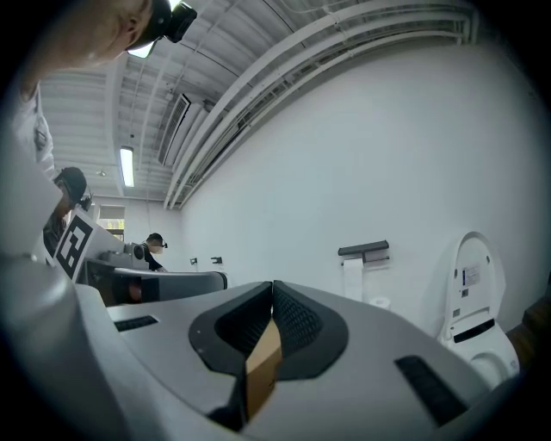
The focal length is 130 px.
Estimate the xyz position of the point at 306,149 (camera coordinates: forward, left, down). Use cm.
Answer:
(95.8, -24.7, -54.3)

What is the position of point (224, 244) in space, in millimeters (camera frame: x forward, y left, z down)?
(1633, 668, 353)

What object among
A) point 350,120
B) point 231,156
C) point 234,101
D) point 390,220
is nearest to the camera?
point 390,220

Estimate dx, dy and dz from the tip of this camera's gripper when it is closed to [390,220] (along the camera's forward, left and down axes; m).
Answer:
(0.500, -0.670, -0.033)

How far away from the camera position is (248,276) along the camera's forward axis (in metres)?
1.320

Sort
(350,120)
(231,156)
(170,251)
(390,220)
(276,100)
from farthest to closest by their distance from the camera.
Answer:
(170,251) > (231,156) > (276,100) > (350,120) > (390,220)

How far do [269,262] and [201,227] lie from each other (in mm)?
1604

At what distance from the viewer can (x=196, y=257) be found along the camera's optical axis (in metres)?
2.300

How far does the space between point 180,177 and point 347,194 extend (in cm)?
263.5

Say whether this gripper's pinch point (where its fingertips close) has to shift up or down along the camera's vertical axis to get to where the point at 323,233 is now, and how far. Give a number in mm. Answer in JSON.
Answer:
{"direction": "down", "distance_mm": 60}

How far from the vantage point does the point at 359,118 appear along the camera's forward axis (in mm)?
691

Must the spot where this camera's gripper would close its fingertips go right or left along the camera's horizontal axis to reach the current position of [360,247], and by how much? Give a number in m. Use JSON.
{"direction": "right", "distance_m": 0.486}

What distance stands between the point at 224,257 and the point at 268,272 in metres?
0.776

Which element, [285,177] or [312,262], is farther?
[285,177]

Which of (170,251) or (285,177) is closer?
(285,177)

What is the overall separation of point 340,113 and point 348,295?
1.264m

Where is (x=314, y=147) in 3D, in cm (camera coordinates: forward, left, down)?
(91.2, -30.5, -53.6)

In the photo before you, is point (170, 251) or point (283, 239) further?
point (170, 251)

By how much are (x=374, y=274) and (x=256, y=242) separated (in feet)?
3.292

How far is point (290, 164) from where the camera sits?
3.427 feet

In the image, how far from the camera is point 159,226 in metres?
2.697

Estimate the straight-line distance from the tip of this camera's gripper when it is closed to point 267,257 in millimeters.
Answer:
1104

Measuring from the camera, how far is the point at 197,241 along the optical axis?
7.402ft

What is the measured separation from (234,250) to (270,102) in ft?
5.668

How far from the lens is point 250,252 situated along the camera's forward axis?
131.1cm

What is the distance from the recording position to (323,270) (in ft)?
2.767

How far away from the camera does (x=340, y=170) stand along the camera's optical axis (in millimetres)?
796
